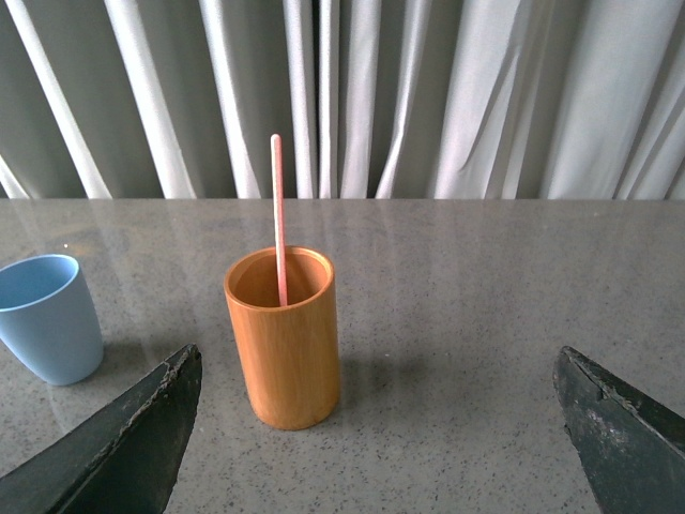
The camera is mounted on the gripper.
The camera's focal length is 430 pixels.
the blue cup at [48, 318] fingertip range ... 34.5 centimeters.
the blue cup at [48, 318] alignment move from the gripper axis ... 24.6 centimeters left; 14.1 centimeters down.
